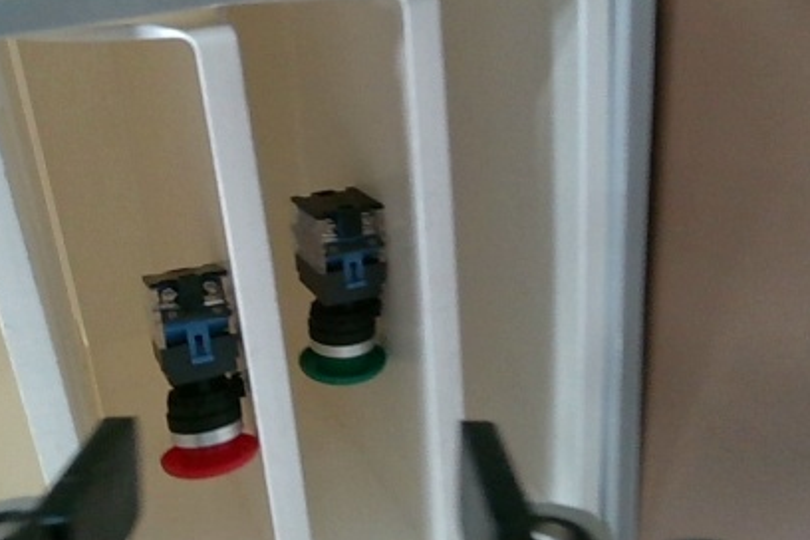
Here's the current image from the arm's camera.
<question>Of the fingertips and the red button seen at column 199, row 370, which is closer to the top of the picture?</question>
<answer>the red button seen at column 199, row 370</answer>
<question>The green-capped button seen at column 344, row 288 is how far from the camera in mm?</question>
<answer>315</answer>
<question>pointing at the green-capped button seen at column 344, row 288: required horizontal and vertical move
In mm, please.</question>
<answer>right: 10, up: 8</answer>
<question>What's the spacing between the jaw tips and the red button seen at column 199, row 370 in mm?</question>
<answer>141</answer>
